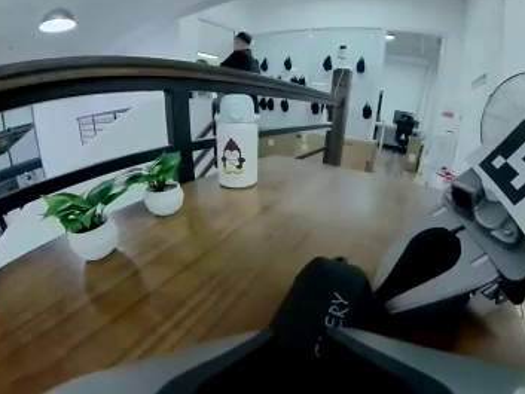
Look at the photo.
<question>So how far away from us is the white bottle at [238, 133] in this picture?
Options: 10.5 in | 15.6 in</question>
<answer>15.6 in</answer>
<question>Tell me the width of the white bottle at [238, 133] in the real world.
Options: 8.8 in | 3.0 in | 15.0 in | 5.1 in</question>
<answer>3.0 in</answer>
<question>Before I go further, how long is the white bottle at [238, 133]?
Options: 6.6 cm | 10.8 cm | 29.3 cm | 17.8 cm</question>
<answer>17.8 cm</answer>
